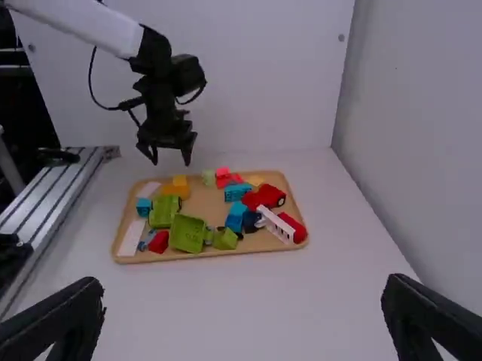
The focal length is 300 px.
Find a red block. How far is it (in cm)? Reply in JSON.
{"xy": [160, 244], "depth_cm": 54.6}
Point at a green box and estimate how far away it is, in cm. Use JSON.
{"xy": [186, 237], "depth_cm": 55.7}
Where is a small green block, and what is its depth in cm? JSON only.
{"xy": [224, 241], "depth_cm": 54.6}
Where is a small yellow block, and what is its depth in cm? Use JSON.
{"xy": [254, 180], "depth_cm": 72.3}
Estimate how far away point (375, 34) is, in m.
0.669
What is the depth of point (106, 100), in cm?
77.4
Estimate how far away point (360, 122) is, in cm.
75.8
